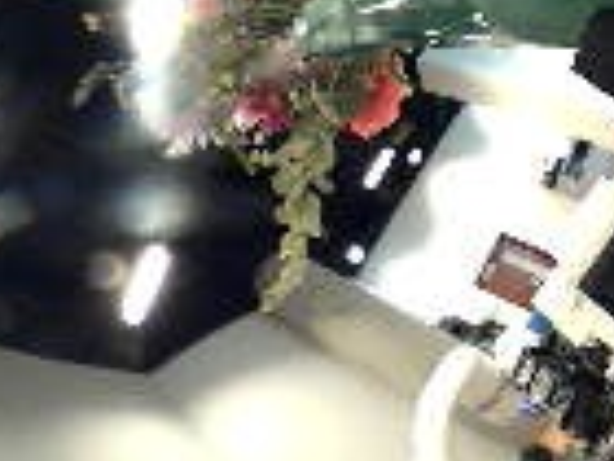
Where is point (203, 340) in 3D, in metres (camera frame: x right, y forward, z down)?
(-0.972, 3.017, 0.931)

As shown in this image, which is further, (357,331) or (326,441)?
(357,331)

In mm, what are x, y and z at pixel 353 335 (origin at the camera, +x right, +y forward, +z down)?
(358, 2768, 892)

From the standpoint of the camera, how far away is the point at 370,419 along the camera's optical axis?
7.440 feet

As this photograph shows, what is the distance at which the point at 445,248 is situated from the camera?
166.36 inches

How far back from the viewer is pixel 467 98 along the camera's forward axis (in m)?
4.043

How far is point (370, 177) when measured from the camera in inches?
156.32

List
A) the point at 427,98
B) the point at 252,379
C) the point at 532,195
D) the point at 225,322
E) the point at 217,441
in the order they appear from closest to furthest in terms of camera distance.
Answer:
1. the point at 217,441
2. the point at 252,379
3. the point at 225,322
4. the point at 532,195
5. the point at 427,98

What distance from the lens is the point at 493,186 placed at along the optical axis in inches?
165.02

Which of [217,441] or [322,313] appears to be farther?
[322,313]

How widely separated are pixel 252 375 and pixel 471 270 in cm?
298.0

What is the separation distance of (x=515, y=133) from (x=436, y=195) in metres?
1.602

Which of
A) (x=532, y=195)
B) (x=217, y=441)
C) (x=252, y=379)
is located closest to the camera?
(x=217, y=441)

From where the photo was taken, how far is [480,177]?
4329 millimetres

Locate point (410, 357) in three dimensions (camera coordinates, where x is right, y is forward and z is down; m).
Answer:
(0.783, 2.474, 1.029)

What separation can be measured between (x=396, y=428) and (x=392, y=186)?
11.657 ft

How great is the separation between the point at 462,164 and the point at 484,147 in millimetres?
455

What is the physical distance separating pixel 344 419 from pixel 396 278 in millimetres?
2438

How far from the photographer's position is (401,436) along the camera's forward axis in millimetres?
2115

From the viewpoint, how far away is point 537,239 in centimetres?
364.7

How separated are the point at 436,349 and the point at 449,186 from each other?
2811 millimetres

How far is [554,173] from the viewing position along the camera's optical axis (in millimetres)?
3727
